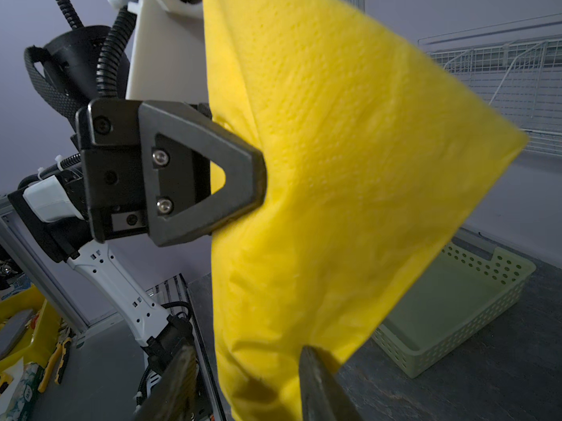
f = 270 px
The surface at (337, 336) or the pale green perforated basket at (458, 302), which one's closer?
surface at (337, 336)
The surface at (68, 62) or the surface at (265, 92), which one's closer?
surface at (265, 92)
For this image, determine the depth of the surface at (326, 199). (in inches) Digits only.
2.9
Tell me if the surface at (344, 186) is nearer to the camera than 6 inches.
Yes.
distance from camera to the surface at (272, 335) (inches)? Digits only.
3.5
Give the depth of the surface at (379, 177) relative to the camera. (in inches) Digits only.
2.8
